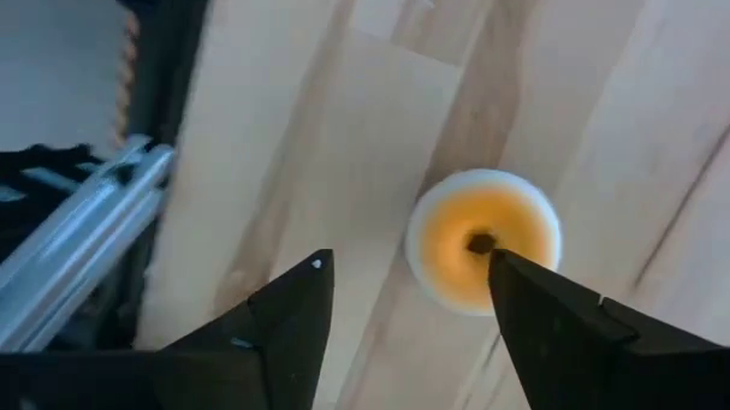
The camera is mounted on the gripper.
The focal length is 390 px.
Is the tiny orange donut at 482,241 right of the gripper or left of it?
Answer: Right.
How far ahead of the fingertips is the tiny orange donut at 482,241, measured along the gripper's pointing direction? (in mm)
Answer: 27 mm.
